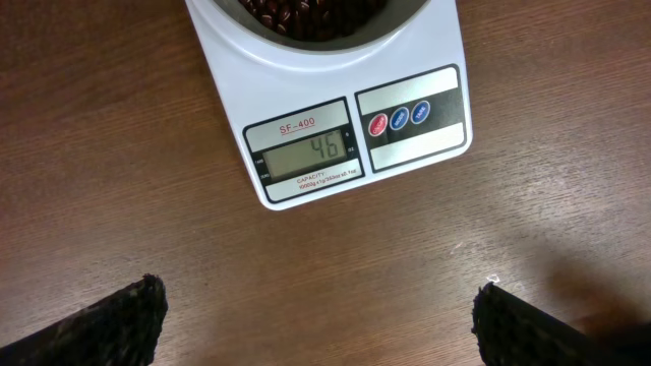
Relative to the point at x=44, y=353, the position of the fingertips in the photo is higher.
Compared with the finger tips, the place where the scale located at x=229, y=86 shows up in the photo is higher.
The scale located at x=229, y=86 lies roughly 15.0 centimetres from the fingertips.
